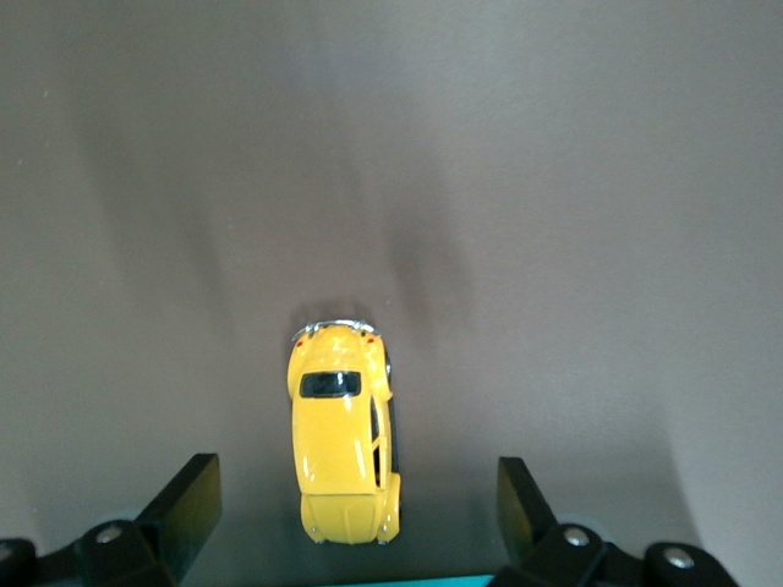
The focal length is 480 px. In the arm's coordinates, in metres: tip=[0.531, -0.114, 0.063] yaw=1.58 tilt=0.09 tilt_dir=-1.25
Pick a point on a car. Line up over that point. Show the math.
Car: pixel (344, 456)
Spot straight below the gripper: (377, 416)
Offset right in the picture: about -0.013 m
Offset up in the picture: about -0.015 m
Picture right, in the arm's axes = (cos(yaw), sin(yaw)) = (cos(1.58), sin(1.58)) = (-0.009, 1.000)
Picture up, in the arm's axes = (-sin(yaw), cos(yaw)) = (-1.000, -0.009)
Move = offset right * picture right + offset up * picture up = -0.013 * (-0.009, 1.000) + (-0.015) * (-1.000, -0.009) = (0.015, -0.013) m
New position = tip + move = (0.531, -0.114) + (0.015, -0.013) = (0.546, -0.127) m
Length of the move = sqrt(0.015^2 + (-0.013)^2) = 0.01985 m
Lined up before the move (within 0.02 m)? 0.01985 < 0.02, so yes
